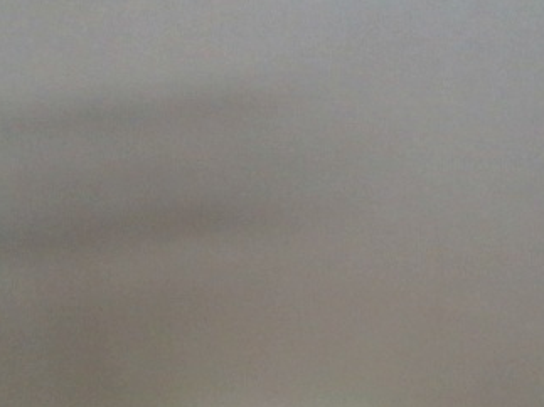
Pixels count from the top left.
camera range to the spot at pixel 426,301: 27.7 inches
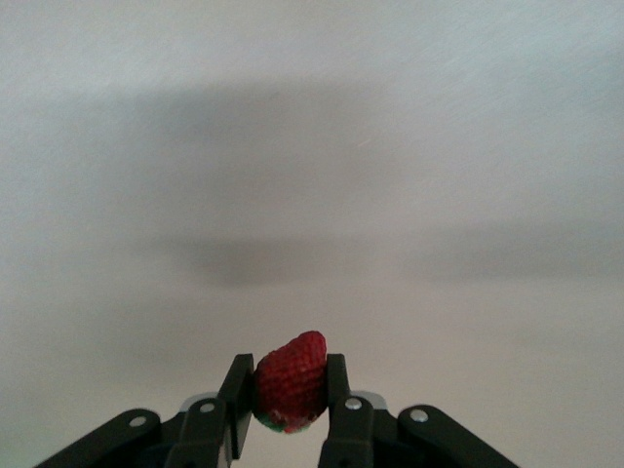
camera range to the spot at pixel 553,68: 8.4 inches
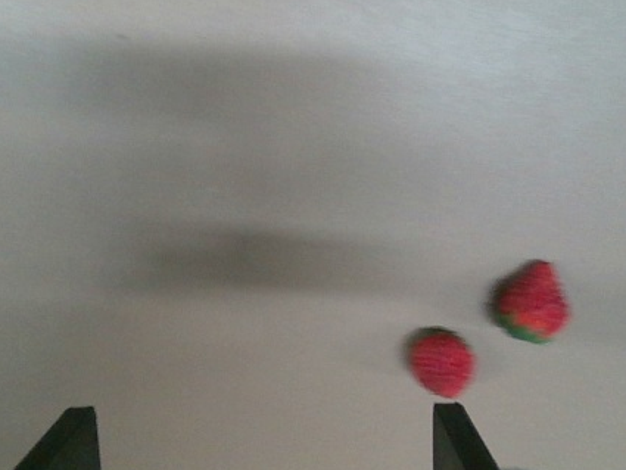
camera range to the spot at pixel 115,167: 11.1 inches
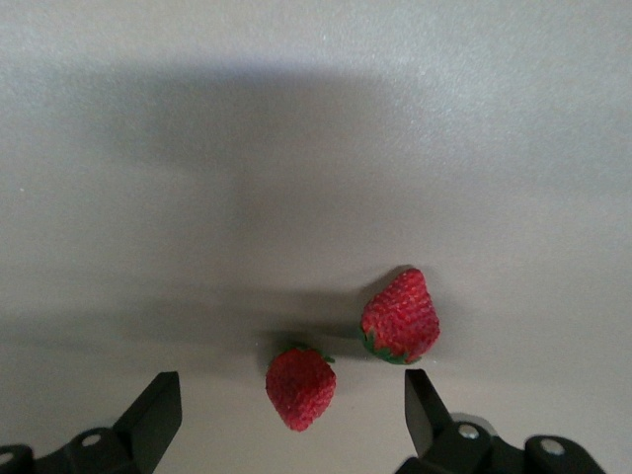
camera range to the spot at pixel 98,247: 6.5 inches
